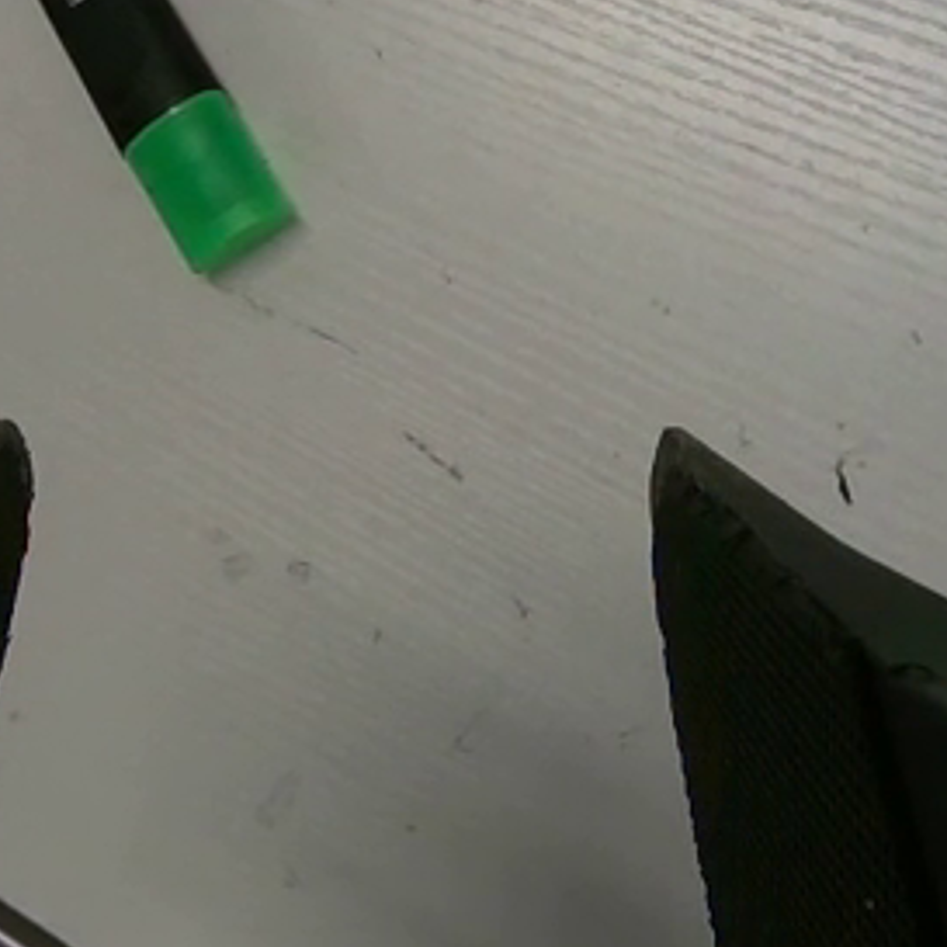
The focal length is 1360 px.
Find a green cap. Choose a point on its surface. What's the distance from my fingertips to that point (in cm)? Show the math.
Where the fingertips would meet: at (335, 457), depth ≈ 14.9 cm
Green cap: at (202, 171), depth ≈ 29.4 cm
Forward = object depth - fingertip depth = 29.4 - 14.9 = 14.5 cm
Right of the fingertips ≈ -3.5 cm
Down from the fingertips ≈ -4.5 cm
Distance = √(forward² + right² + down²) = √(14.5² + (-3.5)² + (-4.5)²) = 15.6 cm
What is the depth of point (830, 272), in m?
0.270
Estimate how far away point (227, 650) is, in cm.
30.4
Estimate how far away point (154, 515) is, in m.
0.310
